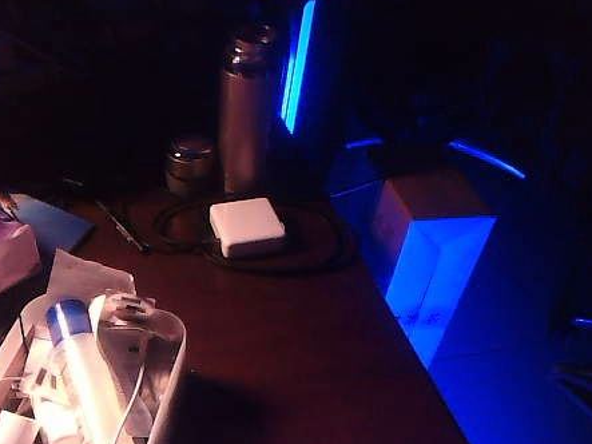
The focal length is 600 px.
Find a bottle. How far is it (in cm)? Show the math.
Pixel: (247, 75)
Endpoints: (244, 192), (252, 25)
Size in the image = √((252 − 244)² + (192 − 25)²) = 167 px
Physical size ≈ 21.1 cm
Depth = focal length × physical size / size in the image = 600 × 21.1 / 167 = 75.8 cm
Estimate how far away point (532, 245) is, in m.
1.918
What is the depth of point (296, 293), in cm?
70.3
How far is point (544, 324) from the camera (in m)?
1.673
